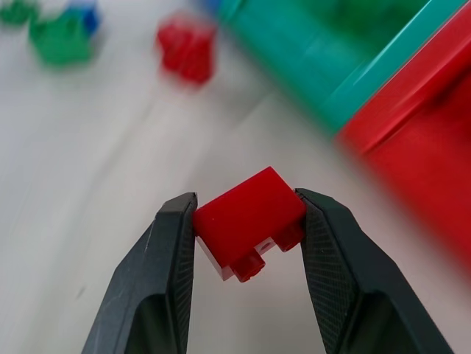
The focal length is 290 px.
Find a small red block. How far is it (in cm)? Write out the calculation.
Location: (249, 220)
Endpoints: (207, 254), (298, 196)
Size in pixels = √((298 − 207)² + (254 − 196)²) = 108 px
Physical size ≈ 3.3 cm
Distance from the camera = focal length × physical size ÷ size in pixels = 290 × 3.3 ÷ 108 = 8.9 cm
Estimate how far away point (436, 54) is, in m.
0.116
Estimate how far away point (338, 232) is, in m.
0.070
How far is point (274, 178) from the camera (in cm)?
9.4
